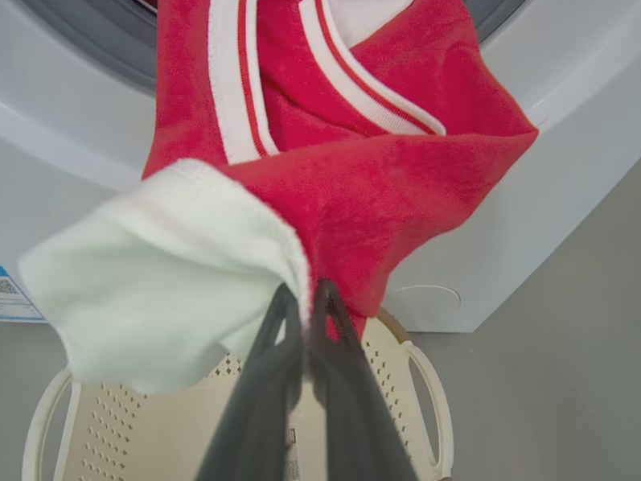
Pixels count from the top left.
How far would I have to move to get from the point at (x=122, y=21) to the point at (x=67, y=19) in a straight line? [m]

About 0.04 m.

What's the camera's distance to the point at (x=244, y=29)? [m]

About 0.16 m.

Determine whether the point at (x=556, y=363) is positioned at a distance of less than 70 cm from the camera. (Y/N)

Y.

